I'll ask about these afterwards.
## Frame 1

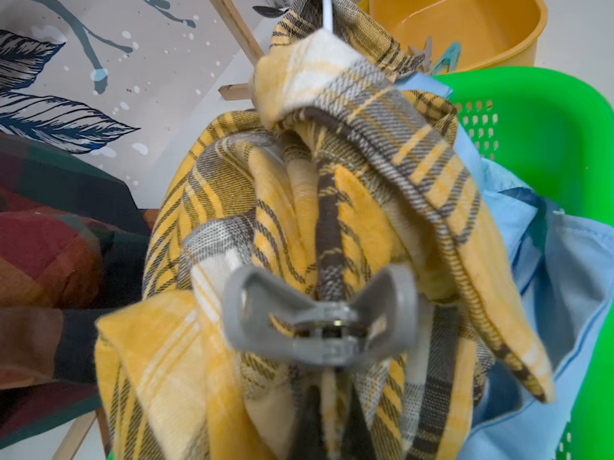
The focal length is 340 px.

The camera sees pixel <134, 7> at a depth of 60.3 cm.
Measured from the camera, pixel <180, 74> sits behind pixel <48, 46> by 14.8 cm.
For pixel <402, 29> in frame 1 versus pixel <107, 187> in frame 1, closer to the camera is pixel <107, 187> in frame 1.
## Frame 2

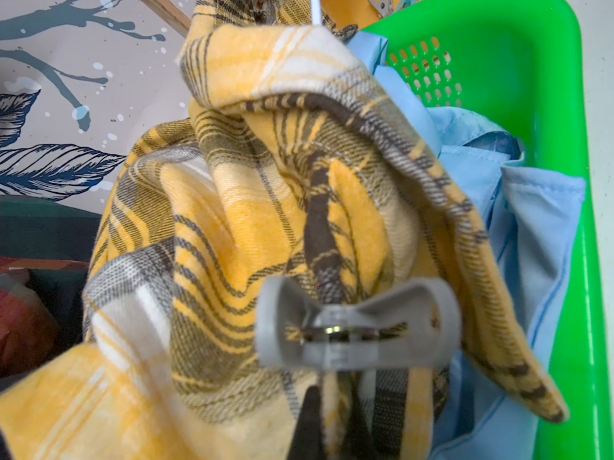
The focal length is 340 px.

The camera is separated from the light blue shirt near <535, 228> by 10.8 cm.
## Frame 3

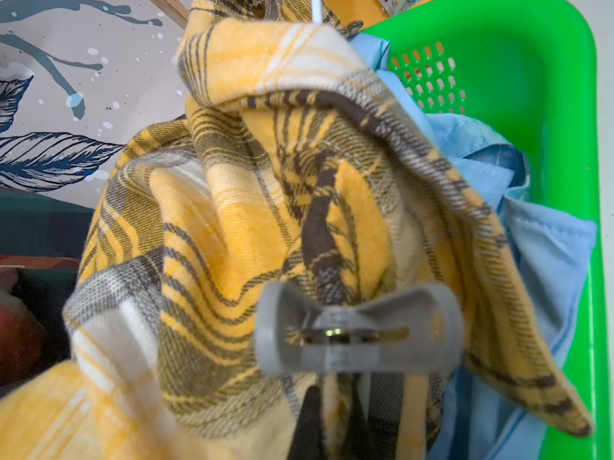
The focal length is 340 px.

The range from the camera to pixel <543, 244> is 10.1 cm.
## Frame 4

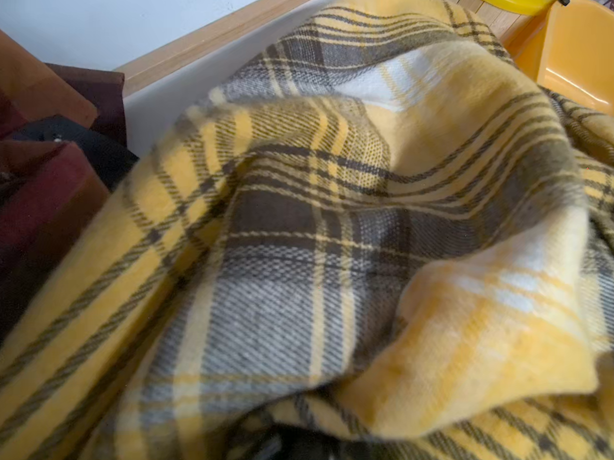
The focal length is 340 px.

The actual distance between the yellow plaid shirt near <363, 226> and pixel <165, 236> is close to 5.1 cm.
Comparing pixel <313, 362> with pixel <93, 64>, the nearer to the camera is pixel <313, 362>.
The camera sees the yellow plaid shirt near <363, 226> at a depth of 9.0 cm.
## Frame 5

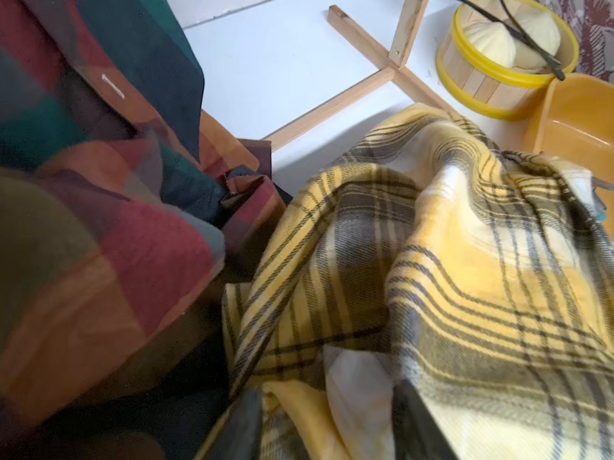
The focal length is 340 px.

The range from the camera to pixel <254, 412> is 9.0 cm.
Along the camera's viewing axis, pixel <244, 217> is 26.3 cm out.
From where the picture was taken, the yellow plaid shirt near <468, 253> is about 17.4 cm away.
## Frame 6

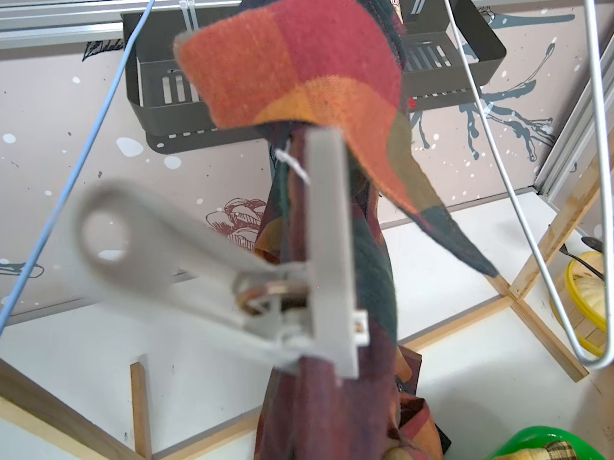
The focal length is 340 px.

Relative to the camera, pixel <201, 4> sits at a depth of 34.6 cm.
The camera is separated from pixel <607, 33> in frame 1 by 31.7 cm.
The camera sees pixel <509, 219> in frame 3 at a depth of 11.5 cm.
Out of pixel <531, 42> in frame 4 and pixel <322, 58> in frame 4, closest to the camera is pixel <322, 58> in frame 4.
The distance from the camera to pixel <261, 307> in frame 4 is 7.5 cm.
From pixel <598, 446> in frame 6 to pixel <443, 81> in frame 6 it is 48.8 cm.
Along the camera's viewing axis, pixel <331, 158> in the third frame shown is 9.5 cm out.
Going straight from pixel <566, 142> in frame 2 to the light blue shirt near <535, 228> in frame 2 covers 4.1 cm.
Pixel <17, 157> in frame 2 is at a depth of 54.9 cm.
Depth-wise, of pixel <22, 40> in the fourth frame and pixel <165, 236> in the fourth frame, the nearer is pixel <165, 236> in the fourth frame.
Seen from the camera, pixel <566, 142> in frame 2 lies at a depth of 12.2 cm.
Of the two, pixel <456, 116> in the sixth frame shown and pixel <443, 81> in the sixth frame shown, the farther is pixel <456, 116> in the sixth frame shown.
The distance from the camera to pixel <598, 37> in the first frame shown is 32.1 cm.
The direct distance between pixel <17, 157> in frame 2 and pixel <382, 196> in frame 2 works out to 66.6 cm.
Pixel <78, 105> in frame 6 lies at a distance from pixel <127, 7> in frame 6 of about 16.4 cm.
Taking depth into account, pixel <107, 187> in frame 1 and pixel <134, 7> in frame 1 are 40.2 cm apart.
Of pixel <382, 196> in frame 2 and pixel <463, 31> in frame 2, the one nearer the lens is pixel <382, 196> in frame 2.
